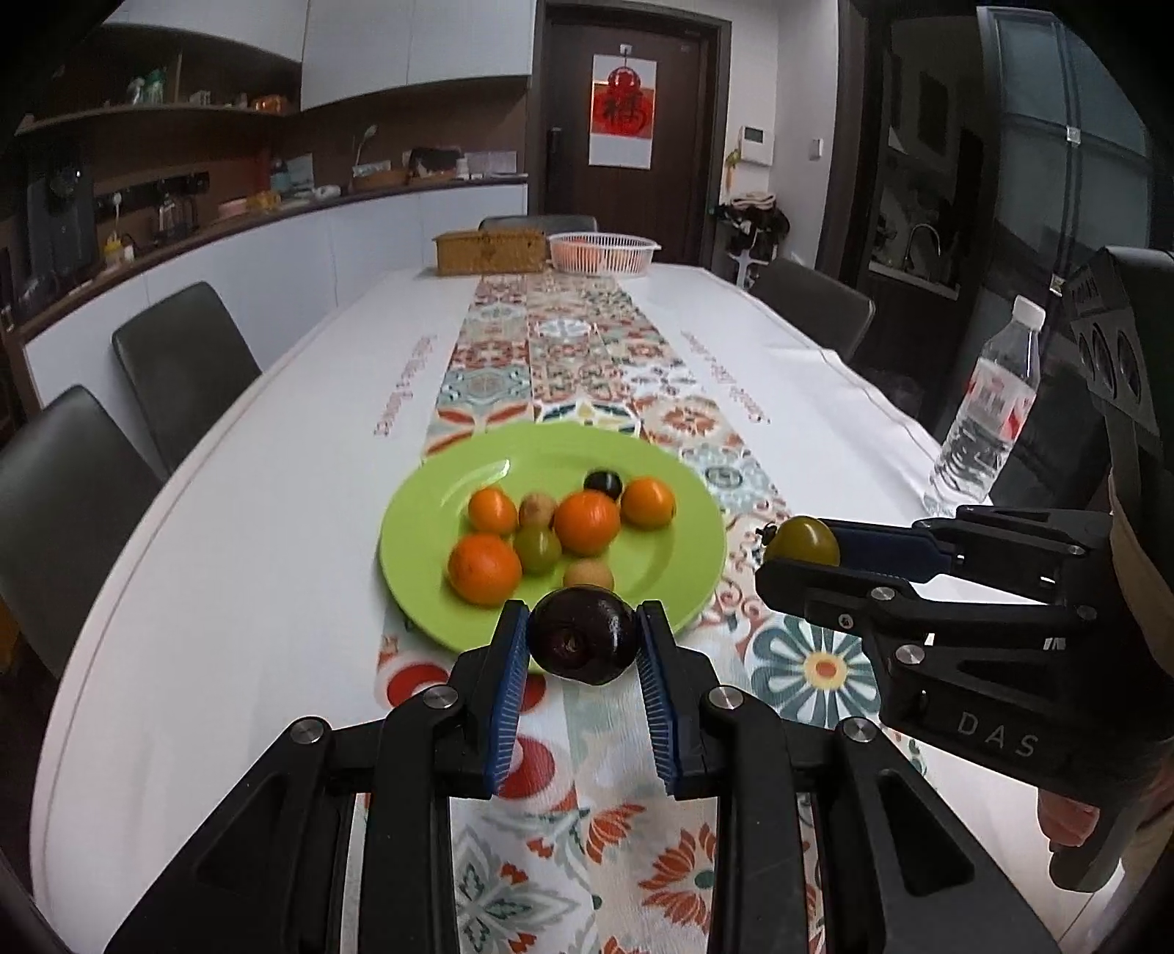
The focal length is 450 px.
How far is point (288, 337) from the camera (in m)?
1.25
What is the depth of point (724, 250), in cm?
198.0
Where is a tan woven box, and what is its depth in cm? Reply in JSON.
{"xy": [490, 252], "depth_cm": 88.7}
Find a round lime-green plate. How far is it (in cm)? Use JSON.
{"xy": [690, 558], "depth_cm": 26.1}
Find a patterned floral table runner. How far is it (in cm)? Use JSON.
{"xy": [822, 672], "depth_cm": 21.6}
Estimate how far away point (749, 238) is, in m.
1.77
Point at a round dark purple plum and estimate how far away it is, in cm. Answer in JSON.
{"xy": [584, 637], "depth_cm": 10.6}
